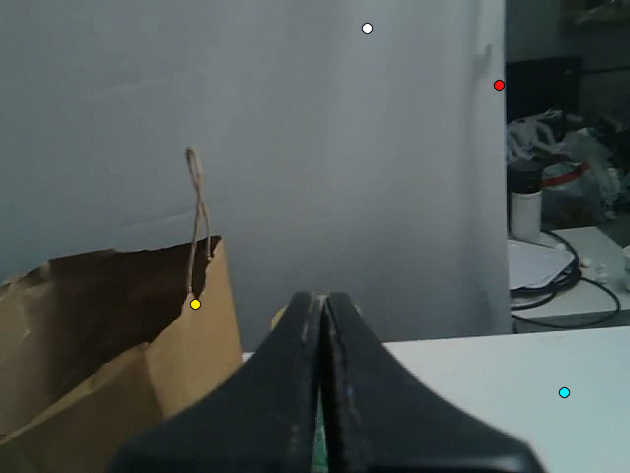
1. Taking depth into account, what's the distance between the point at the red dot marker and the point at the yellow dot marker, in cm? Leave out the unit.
61.0
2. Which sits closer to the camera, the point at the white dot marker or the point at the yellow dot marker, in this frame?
point at the yellow dot marker
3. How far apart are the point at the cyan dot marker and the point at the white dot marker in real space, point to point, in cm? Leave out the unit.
57.5
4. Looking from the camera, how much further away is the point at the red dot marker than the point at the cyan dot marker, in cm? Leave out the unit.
18.8
